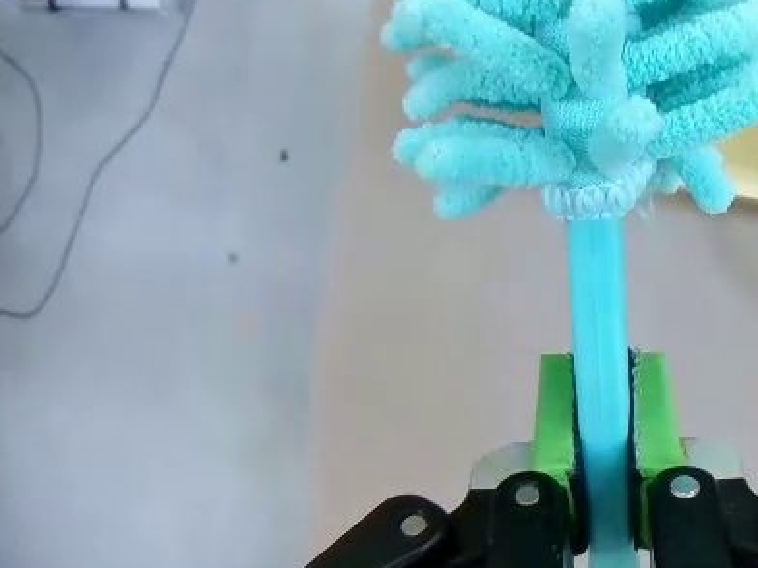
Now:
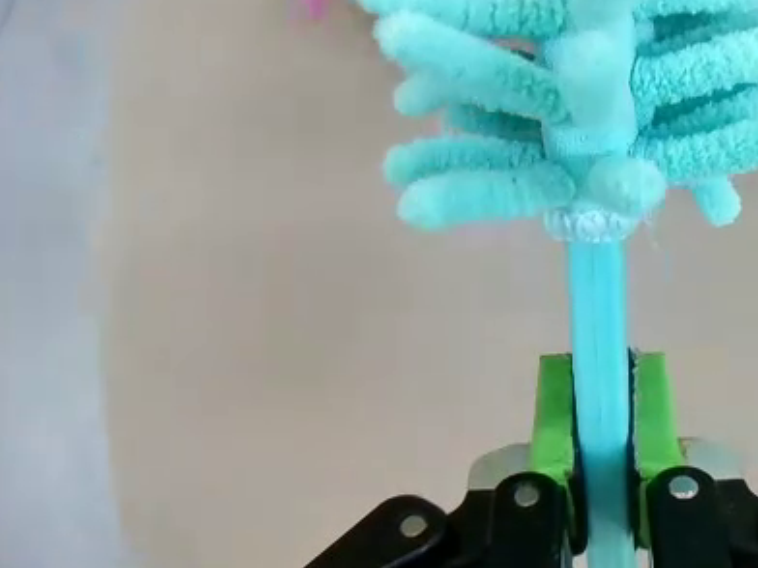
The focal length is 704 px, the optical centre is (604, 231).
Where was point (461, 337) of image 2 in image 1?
hidden
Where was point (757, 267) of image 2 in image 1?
out of view
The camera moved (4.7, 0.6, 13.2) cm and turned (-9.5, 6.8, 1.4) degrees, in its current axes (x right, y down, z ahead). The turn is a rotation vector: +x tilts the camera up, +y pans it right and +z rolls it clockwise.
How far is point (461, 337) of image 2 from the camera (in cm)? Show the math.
In image 1: hidden, so can't triangulate
Estimated depth ~ 47.9 cm
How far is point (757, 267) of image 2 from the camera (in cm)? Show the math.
In image 1: out of view, so can't triangulate
Estimated depth ~ 54.7 cm
